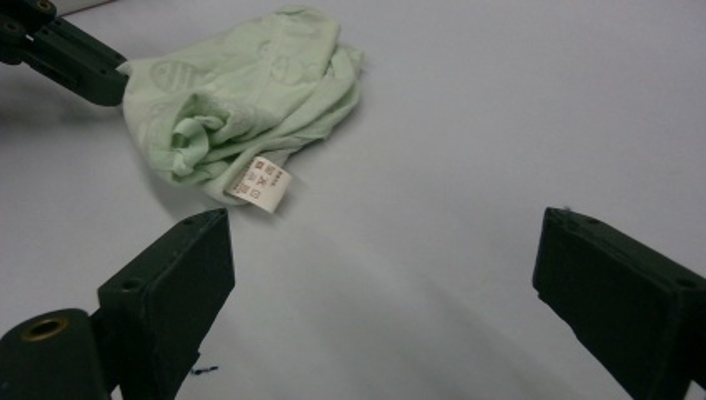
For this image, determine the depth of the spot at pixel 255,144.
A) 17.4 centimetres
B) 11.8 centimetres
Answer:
A
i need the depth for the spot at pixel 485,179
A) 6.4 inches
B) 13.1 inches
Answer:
A
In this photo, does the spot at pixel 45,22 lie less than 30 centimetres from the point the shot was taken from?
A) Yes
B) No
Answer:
A
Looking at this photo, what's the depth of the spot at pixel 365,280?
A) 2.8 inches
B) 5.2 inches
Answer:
B
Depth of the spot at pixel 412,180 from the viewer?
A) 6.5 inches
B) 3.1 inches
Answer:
A
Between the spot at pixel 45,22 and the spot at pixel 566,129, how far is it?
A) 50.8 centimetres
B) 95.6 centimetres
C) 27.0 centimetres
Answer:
C
